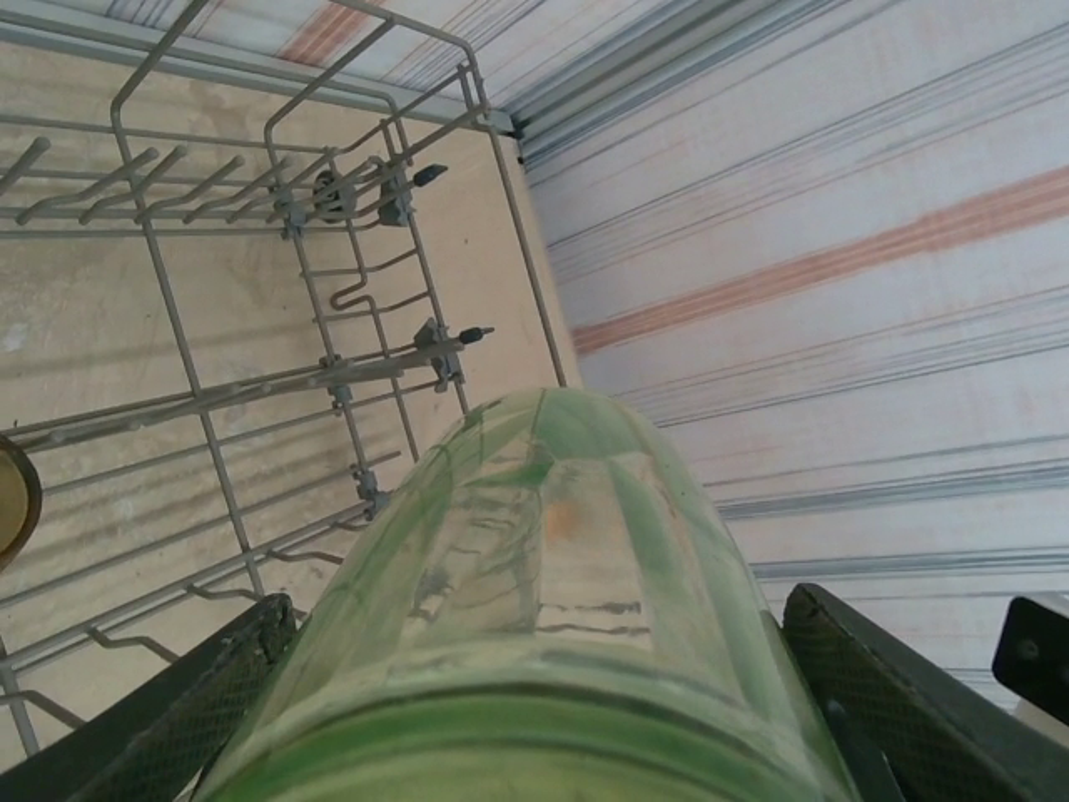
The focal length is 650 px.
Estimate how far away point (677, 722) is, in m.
0.062
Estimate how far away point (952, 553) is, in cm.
60.1
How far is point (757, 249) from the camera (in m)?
0.643
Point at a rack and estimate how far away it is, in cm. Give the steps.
Location: (169, 187)
Opposite edges: (76, 120), (331, 534)
Apparent span = √((331 − 76)² + (534 − 120)²) = 486 px
Actual span ≈ 27.7 cm
Depth = focal length × actual span / apparent span = 650 × 27.7 / 486 = 37.0 cm
